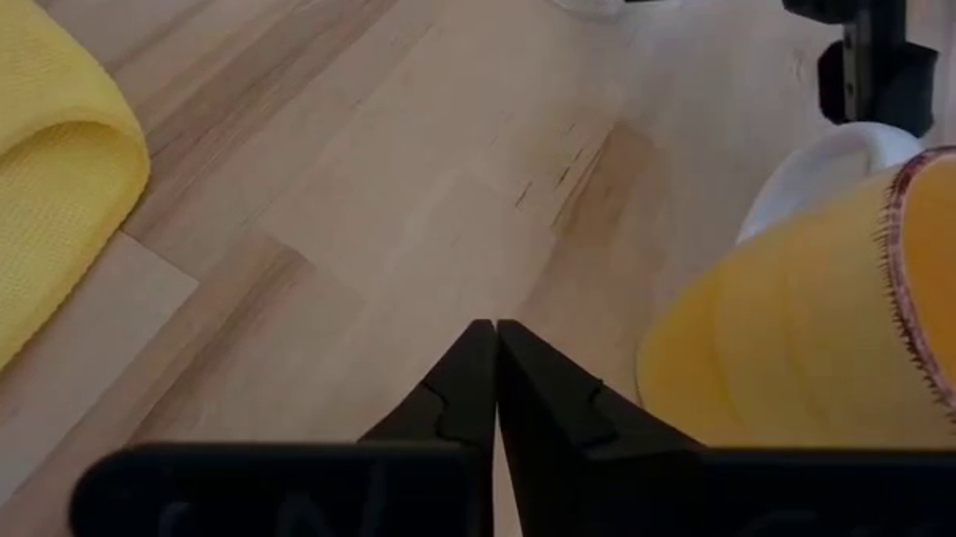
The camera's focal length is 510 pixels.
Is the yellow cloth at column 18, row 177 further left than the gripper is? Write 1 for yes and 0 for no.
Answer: 1
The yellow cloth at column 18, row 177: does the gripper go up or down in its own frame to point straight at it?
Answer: up
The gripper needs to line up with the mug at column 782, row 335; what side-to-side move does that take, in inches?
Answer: right 2.9 inches
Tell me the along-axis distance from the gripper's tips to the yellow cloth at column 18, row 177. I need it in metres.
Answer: about 0.045 metres
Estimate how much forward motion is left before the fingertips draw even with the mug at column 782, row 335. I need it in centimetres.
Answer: about 1.8 centimetres
